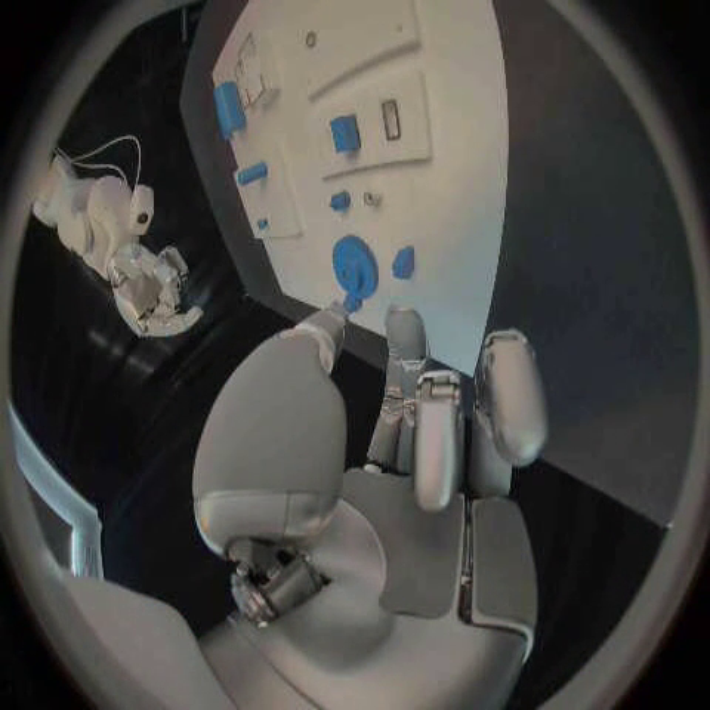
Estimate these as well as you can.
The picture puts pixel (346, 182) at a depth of 6.5 inches.
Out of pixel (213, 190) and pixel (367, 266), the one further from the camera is pixel (213, 190).
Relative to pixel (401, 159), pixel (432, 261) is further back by 1.7 inches.
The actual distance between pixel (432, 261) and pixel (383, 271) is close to 2.3 inches.
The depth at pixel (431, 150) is 4.1 inches.
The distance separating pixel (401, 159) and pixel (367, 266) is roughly 3.6 inches.
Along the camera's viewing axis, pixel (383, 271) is 8.0 inches out.
